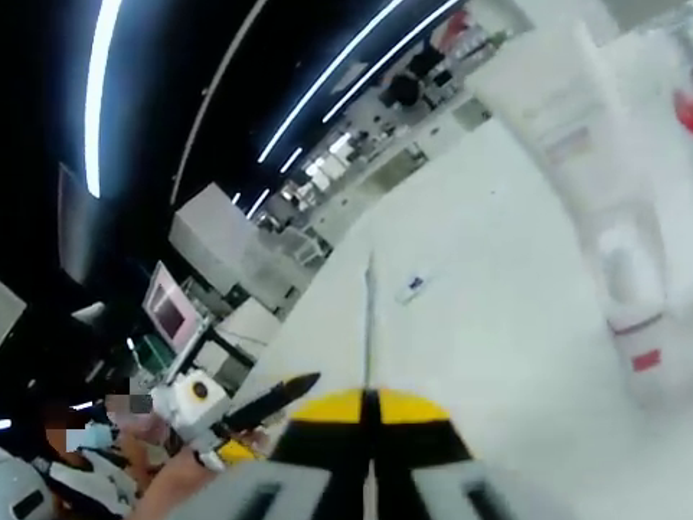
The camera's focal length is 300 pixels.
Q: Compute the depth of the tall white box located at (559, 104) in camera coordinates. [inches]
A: 3.3 inches
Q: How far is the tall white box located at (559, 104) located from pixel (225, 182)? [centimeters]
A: 587.9 centimeters
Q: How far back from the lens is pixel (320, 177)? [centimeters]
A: 523.6 centimeters
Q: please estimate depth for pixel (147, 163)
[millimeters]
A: 3077 millimeters
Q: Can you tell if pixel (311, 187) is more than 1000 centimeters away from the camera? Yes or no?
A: no
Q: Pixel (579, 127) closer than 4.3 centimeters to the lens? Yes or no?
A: no
